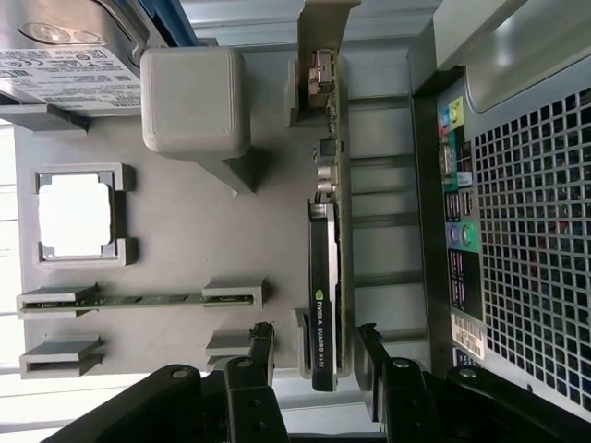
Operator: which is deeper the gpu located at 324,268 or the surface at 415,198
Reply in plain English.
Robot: The surface at 415,198, I'd say.
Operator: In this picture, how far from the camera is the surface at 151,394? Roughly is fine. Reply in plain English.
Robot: About 88 millimetres from the camera.
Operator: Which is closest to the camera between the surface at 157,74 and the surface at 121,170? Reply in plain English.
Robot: Looks like the surface at 157,74.
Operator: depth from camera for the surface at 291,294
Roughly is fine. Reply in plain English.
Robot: That's 239 millimetres.
